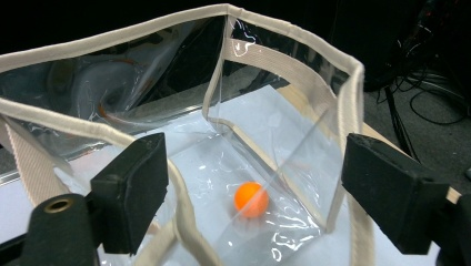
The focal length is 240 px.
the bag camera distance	31 cm
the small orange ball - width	4 cm
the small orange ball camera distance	28 cm
